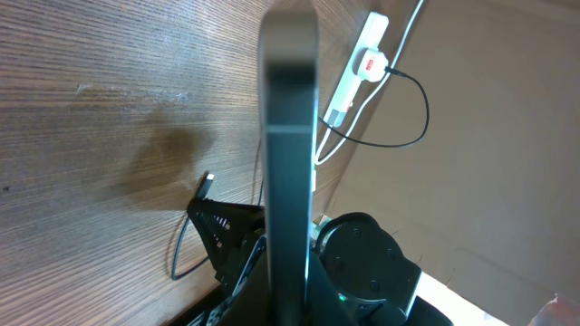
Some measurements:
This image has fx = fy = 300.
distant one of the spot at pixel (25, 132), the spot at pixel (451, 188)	the spot at pixel (451, 188)
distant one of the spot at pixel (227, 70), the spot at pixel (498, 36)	the spot at pixel (498, 36)
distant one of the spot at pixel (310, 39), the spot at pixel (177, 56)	the spot at pixel (177, 56)
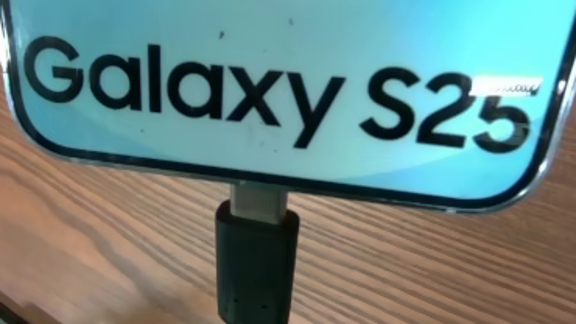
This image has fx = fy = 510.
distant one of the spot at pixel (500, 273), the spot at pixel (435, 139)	the spot at pixel (500, 273)
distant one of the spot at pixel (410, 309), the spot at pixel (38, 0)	the spot at pixel (410, 309)
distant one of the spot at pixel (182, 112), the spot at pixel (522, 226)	the spot at pixel (522, 226)
